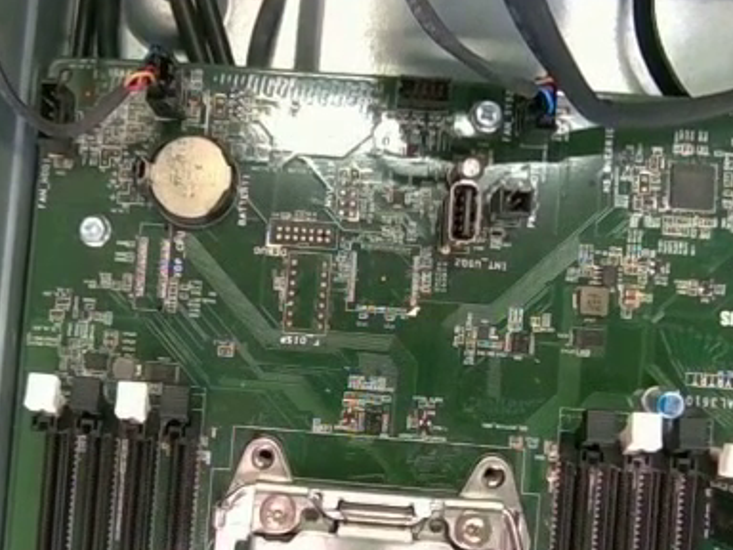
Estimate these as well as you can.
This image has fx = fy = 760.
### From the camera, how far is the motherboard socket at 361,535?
Approximately 174 millimeters.

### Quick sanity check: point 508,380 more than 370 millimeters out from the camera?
No.

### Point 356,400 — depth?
Approximately 184 millimeters.

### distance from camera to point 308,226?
Approximately 188 millimeters.

